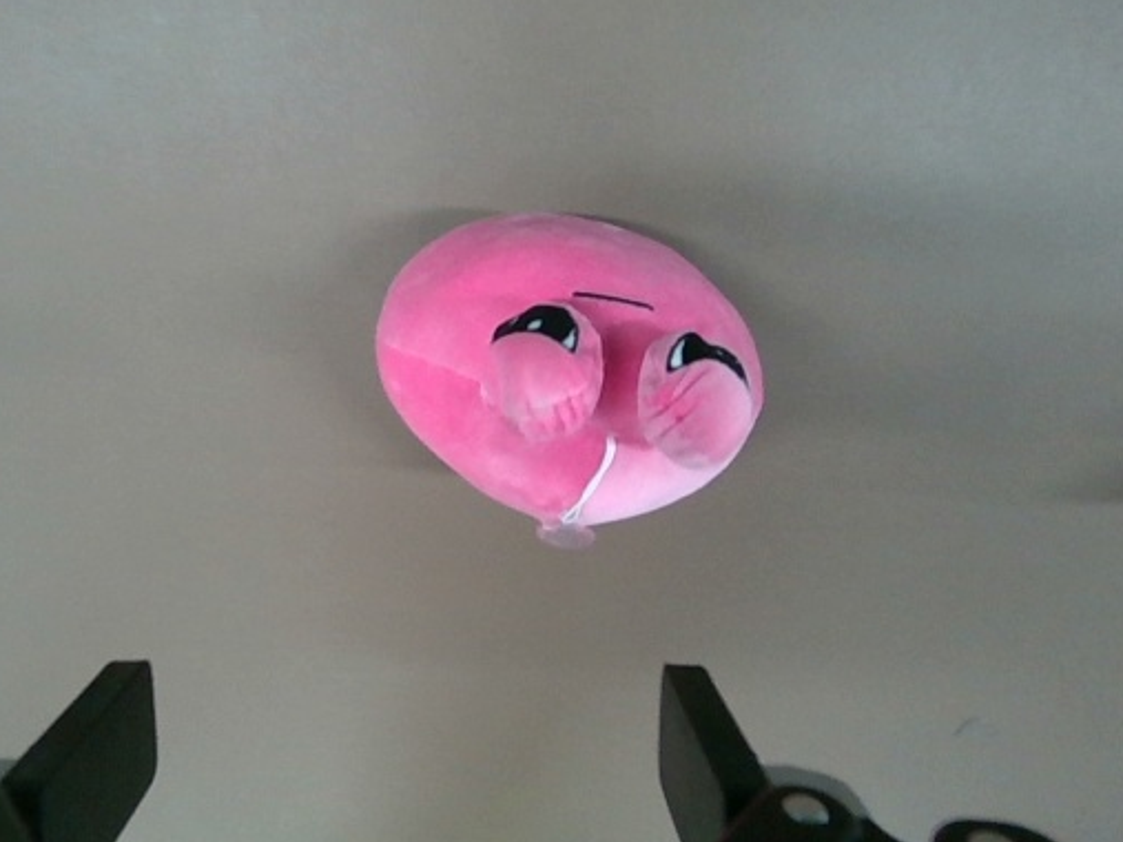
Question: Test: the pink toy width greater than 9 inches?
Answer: No.

